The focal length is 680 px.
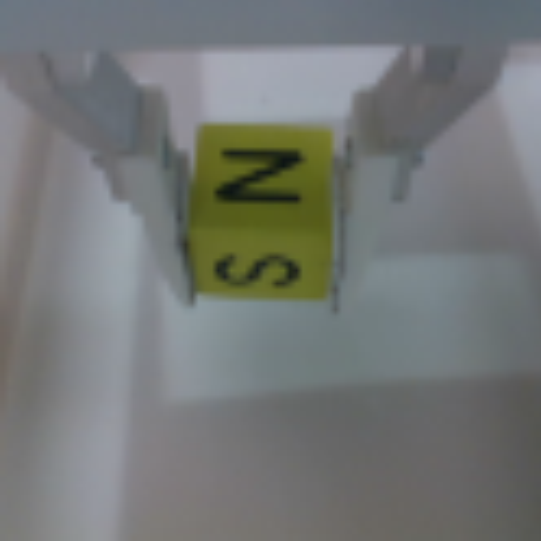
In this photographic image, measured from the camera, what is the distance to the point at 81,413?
0.23 m

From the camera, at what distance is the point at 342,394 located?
237mm

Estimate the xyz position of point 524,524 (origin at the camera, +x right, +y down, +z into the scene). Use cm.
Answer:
(7.8, 7.8, 21.2)

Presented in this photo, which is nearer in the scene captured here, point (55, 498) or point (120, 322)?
point (55, 498)

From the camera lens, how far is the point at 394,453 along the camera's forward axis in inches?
8.87

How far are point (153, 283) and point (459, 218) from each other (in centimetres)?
12.6

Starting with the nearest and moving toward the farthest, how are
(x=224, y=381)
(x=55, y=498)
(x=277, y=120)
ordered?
(x=55, y=498) → (x=224, y=381) → (x=277, y=120)

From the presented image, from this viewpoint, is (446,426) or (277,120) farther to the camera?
(277,120)

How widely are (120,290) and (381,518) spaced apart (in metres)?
0.12

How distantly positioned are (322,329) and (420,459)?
5.7cm

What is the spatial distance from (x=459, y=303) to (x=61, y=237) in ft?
0.52

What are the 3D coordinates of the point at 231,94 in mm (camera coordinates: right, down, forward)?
(-18, -82, 321)

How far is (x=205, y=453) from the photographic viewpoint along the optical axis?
0.23m

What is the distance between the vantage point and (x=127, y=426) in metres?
0.23

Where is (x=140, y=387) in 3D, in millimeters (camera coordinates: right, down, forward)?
(-45, 41, 240)

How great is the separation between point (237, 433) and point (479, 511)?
8.0 cm

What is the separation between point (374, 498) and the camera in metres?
0.22

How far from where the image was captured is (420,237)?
274 millimetres

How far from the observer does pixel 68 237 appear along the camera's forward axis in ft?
0.91

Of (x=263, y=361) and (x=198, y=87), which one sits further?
(x=198, y=87)

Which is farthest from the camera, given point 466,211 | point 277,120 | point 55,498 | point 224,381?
point 277,120

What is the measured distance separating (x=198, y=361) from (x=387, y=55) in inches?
7.28

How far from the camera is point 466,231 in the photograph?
27.6cm
